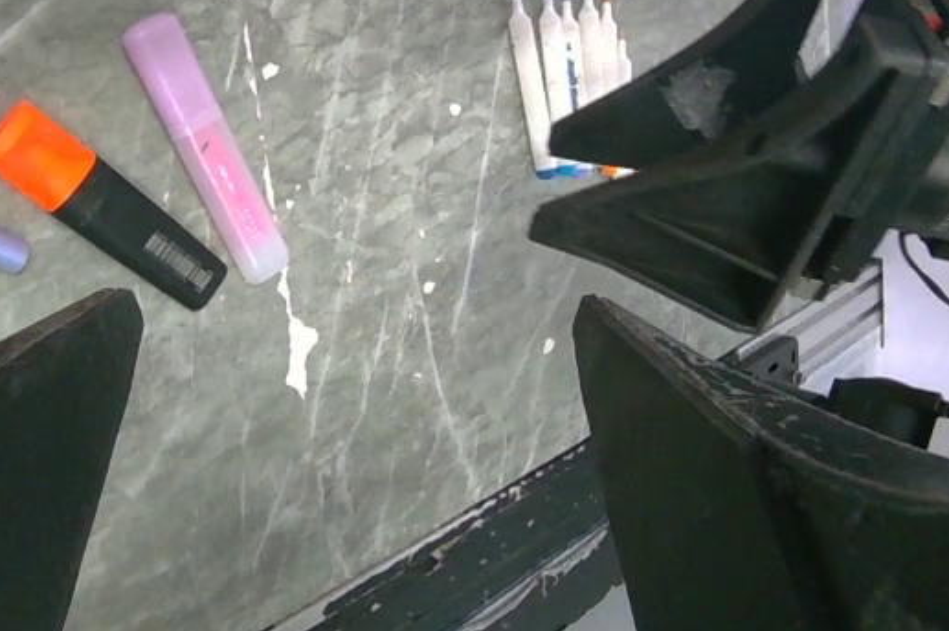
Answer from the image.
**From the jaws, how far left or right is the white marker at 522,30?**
right 7.8 cm

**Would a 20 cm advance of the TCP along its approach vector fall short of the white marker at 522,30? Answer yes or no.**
yes

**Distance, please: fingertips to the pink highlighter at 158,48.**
19.0 cm

